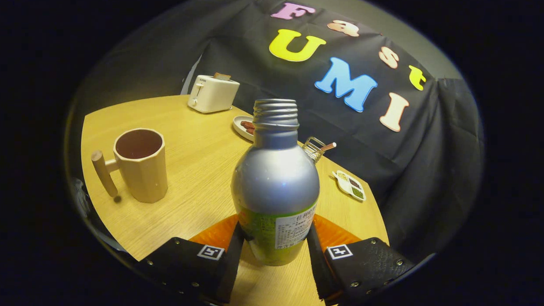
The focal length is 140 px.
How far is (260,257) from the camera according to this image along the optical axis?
4.41 inches

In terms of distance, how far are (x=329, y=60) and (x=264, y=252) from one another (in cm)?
94.4

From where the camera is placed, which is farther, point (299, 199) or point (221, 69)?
point (221, 69)

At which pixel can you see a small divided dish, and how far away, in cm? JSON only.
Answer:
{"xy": [350, 186], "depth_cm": 47.8}

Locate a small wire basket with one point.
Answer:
[315, 148]

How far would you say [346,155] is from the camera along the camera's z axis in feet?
2.53

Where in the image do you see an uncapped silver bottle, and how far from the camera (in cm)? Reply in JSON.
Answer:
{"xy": [276, 178], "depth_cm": 7.6}

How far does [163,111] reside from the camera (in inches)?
17.86

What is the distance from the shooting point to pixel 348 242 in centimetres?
7.5

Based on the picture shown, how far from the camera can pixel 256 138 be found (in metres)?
0.09

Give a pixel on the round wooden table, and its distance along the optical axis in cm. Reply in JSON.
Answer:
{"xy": [199, 160], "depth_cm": 32.1}

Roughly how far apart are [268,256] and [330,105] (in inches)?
32.01

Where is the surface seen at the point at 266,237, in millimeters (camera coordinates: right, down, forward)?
(-5, 70, 87)

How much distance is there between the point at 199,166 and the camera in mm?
304

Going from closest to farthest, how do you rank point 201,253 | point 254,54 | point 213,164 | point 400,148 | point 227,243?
1. point 201,253
2. point 227,243
3. point 213,164
4. point 400,148
5. point 254,54

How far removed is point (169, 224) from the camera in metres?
0.16

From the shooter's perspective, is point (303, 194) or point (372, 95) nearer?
point (303, 194)

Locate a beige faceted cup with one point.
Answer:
(141, 167)

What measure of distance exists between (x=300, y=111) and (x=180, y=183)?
28.64 inches

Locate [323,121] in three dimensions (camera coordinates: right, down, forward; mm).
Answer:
(288, -205, 761)

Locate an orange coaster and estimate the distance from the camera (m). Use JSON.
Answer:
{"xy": [214, 234], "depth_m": 0.094}

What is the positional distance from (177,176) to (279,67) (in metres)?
0.82

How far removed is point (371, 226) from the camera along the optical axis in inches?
12.72
